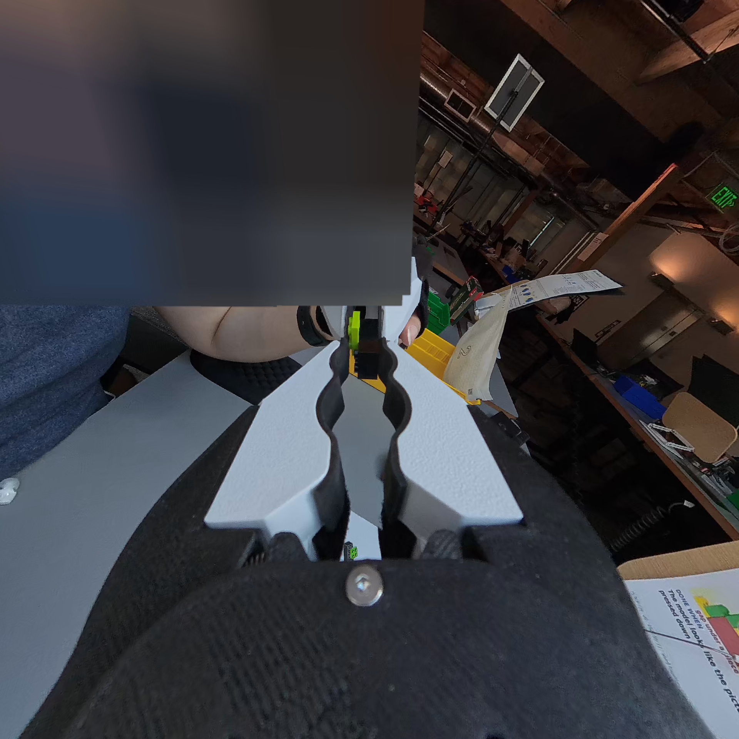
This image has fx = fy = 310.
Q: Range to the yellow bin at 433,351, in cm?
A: Approximately 79.5 cm
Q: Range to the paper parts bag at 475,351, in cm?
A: Approximately 65.2 cm
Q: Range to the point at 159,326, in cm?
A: Approximately 57.7 cm
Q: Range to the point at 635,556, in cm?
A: Approximately 155.9 cm
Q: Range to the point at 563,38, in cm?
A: Approximately 357.8 cm
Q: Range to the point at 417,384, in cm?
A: Approximately 10.3 cm
